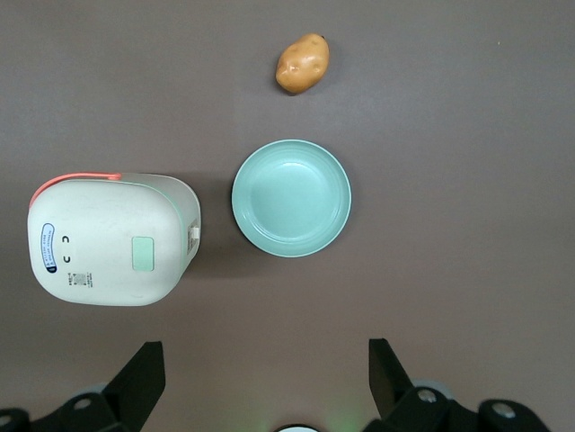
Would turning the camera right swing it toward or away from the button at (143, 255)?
away from
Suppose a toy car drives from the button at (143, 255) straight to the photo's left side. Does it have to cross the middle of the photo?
no
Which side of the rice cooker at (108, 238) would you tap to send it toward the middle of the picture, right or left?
left
